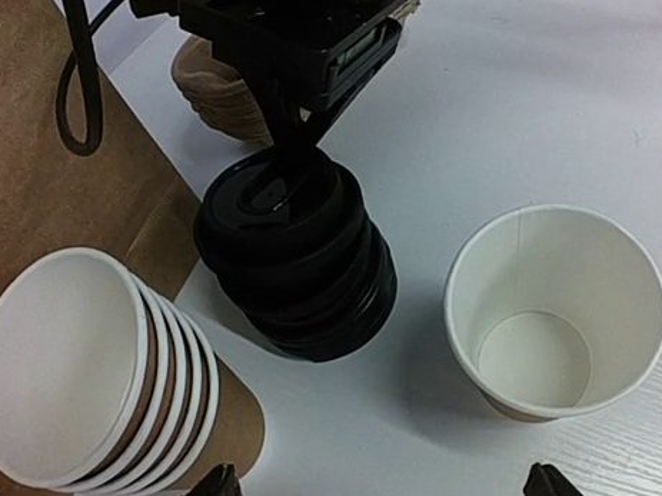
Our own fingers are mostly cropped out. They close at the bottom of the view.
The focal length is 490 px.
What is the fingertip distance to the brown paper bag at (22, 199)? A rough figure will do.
21 centimetres
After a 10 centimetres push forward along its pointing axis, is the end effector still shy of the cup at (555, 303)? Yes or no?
yes
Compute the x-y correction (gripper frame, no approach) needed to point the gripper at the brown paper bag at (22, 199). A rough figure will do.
17 centimetres to the left; 3 centimetres up
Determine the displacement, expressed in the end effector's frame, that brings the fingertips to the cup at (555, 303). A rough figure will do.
9 centimetres to the right; 5 centimetres down; 15 centimetres forward
